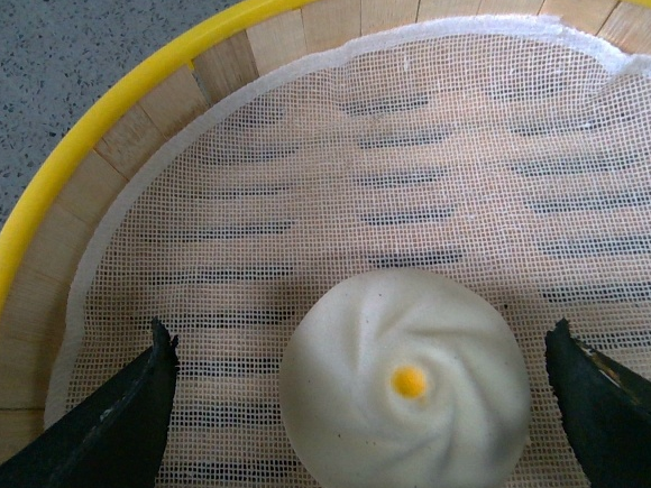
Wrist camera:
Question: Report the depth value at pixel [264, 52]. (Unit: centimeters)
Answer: 13.1 centimetres.

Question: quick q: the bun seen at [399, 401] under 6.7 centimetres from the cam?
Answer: No.

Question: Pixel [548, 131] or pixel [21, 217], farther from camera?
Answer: Pixel [548, 131].

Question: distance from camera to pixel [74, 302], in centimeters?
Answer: 11.6 centimetres.

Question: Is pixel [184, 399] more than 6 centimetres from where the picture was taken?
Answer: Yes.

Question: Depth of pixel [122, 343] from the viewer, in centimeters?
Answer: 12.2 centimetres.

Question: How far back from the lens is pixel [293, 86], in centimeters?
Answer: 14.1 centimetres.

